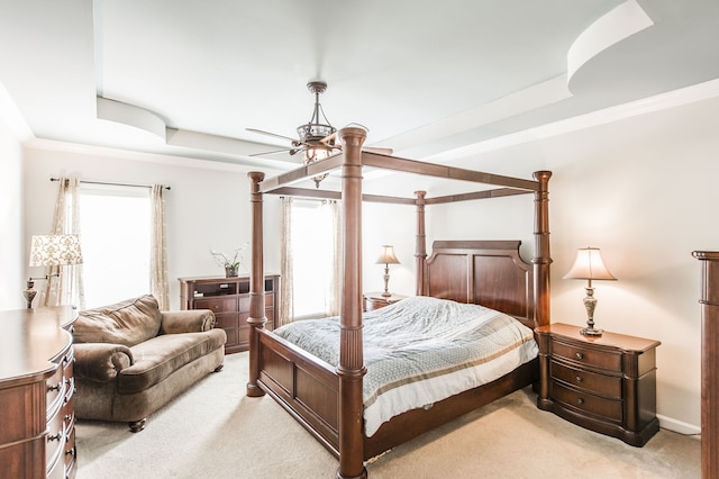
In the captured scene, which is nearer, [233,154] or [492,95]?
[492,95]

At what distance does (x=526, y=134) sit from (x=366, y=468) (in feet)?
11.2

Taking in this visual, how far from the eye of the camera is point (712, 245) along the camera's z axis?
8.55ft

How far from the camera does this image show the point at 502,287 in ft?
12.5

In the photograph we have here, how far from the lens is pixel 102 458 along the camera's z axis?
7.91ft

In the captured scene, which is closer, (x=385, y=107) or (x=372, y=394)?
(x=372, y=394)

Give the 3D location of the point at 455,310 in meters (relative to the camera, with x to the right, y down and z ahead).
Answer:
(0.99, 0.74, 3.67)

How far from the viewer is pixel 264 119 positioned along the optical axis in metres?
3.89

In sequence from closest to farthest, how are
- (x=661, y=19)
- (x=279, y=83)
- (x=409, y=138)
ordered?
(x=661, y=19) < (x=279, y=83) < (x=409, y=138)

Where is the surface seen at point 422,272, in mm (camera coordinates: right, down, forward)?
(840, 439, 4707)

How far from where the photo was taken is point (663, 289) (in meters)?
2.84

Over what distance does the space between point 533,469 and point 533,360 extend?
129cm

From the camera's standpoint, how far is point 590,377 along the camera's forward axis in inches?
110

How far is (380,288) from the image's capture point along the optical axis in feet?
18.9

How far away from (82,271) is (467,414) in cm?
451

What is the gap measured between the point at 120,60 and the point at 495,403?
419 centimetres

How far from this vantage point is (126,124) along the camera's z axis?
346 cm

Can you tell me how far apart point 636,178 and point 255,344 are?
367 centimetres

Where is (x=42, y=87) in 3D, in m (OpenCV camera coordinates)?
(-2.39, -1.15, 2.68)

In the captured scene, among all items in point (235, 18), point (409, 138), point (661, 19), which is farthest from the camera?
point (409, 138)

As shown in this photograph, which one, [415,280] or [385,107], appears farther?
[415,280]

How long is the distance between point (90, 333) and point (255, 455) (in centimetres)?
179

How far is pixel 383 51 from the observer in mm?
2516
